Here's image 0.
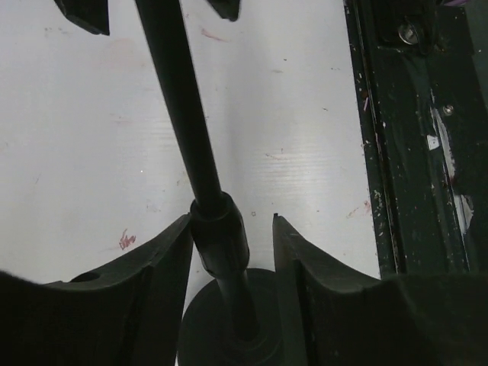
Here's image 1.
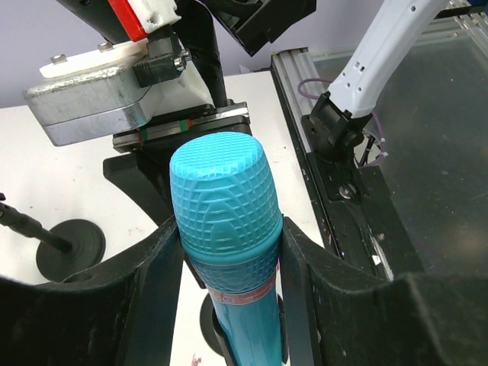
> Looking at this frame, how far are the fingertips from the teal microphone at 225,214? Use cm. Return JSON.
{"result_cm": 4.4}
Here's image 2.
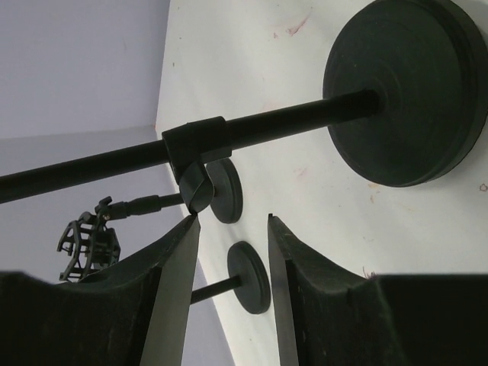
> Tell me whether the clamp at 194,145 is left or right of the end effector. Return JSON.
{"result": "left"}
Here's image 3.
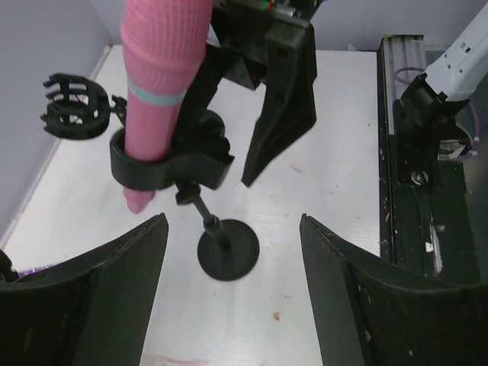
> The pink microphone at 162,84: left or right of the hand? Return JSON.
{"result": "left"}
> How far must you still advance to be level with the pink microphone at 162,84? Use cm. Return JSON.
{"result_cm": 8.5}
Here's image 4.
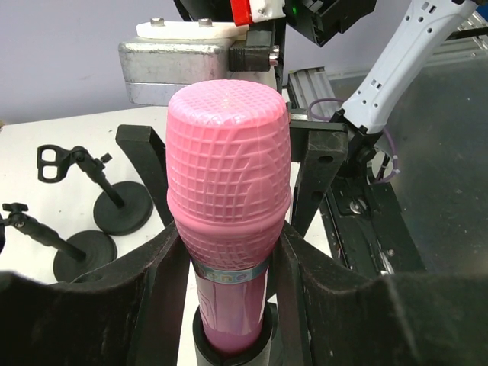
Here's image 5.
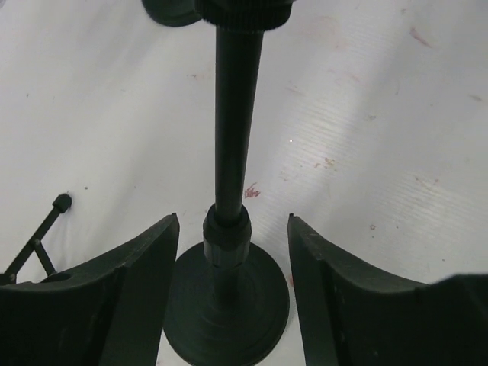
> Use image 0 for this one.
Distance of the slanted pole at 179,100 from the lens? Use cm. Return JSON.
{"result_cm": 9.2}
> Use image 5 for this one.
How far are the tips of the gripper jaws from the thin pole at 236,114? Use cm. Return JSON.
{"result_cm": 6.4}
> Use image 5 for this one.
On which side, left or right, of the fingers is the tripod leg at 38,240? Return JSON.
{"result": "left"}
